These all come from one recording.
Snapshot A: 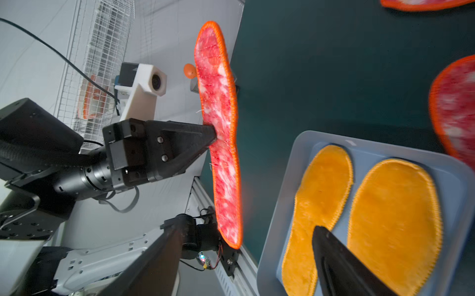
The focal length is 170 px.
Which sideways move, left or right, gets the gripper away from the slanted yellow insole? left
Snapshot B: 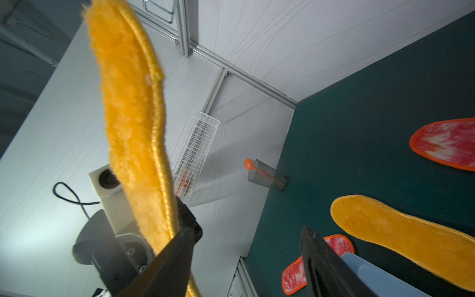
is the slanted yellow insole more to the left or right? right
